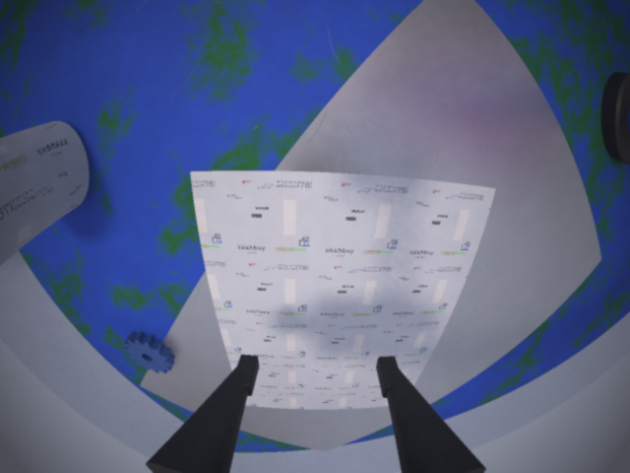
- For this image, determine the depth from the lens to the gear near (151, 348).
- 22.8 centimetres.
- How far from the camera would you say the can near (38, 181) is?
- 10.1 centimetres.
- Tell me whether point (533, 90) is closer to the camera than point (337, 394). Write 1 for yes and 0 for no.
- 1
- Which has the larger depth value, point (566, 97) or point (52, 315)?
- Point (52, 315).
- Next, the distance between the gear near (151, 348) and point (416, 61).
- 32.7 centimetres.
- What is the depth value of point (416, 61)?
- 12.8 centimetres.
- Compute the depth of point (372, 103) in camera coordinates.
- 14.2 centimetres.
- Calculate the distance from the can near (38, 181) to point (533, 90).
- 32.7 centimetres.
